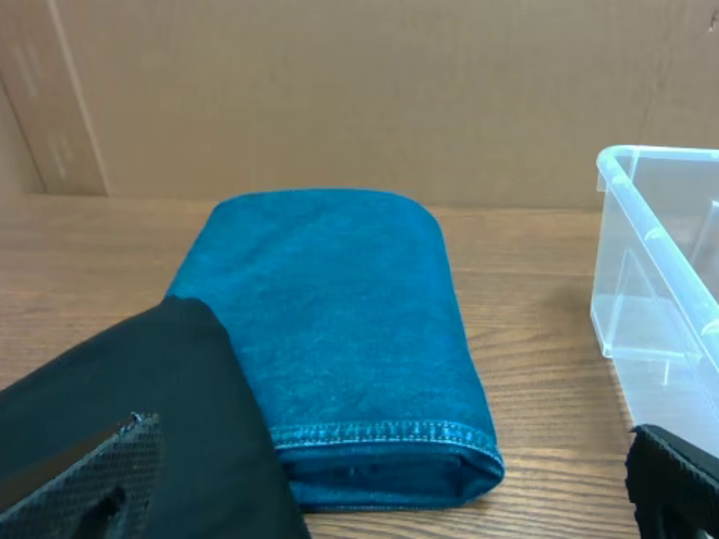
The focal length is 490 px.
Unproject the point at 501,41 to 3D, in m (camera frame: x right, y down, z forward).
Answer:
(0.155, -0.249, 0.520)

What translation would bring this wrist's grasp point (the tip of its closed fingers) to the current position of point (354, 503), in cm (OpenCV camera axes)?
(-0.8, 9.0, 16.2)

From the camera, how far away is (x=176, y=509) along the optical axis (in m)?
0.20

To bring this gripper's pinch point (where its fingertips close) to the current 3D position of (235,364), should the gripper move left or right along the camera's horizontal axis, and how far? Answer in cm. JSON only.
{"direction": "left", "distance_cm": 7.1}

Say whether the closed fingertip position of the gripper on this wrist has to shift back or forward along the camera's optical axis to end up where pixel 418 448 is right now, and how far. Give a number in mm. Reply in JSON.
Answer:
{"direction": "forward", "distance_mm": 143}

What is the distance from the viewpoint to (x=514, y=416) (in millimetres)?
311

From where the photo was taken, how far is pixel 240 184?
64.2cm

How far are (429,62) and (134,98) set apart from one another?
35.7 centimetres

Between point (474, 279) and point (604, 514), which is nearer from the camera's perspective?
point (604, 514)

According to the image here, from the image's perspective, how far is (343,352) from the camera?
0.941 ft

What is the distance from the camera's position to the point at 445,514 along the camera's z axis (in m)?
0.26

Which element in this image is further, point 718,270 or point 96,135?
point 96,135

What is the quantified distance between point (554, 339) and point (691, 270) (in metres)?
0.18

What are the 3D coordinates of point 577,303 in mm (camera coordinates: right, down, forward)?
(194, 30, 419)

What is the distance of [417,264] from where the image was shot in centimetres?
36.6

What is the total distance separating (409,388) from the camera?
0.858 feet

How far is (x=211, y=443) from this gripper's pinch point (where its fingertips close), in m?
0.15

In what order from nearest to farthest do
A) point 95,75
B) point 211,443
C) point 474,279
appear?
1. point 211,443
2. point 474,279
3. point 95,75

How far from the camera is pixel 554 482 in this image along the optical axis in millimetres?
268

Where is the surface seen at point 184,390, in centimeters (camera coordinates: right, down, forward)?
(-8.3, 5.8, 23.8)

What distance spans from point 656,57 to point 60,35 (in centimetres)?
67.4

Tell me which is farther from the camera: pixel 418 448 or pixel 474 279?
pixel 474 279

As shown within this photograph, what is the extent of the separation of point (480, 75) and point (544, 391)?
1.213 feet

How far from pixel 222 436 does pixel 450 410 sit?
113 millimetres

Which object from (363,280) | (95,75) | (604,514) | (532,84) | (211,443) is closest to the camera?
(211,443)

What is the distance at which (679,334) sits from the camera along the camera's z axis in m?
0.22

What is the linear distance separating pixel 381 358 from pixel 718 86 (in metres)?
0.52
